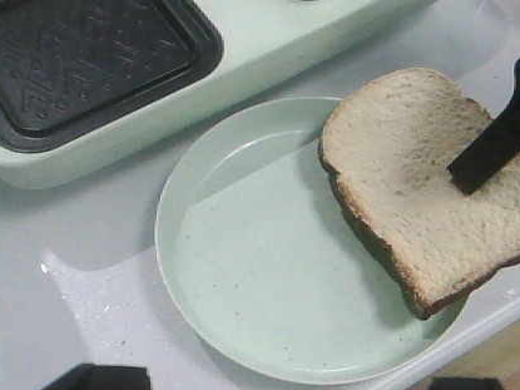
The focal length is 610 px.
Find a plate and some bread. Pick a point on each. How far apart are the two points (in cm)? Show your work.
Plate: pixel (266, 270), depth ≈ 35.4 cm
Bread: pixel (391, 138), depth ≈ 35.8 cm
Offset across the image ≈ 10.6 cm
Depth offset = 35.8 - 35.4 = 0.4 cm
Total distance = √(offset across the image² + depth offset²) = √(10.6² + 0.4²) = 10.6 cm
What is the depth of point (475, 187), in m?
0.34
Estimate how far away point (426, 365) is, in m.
0.33
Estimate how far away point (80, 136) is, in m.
0.32
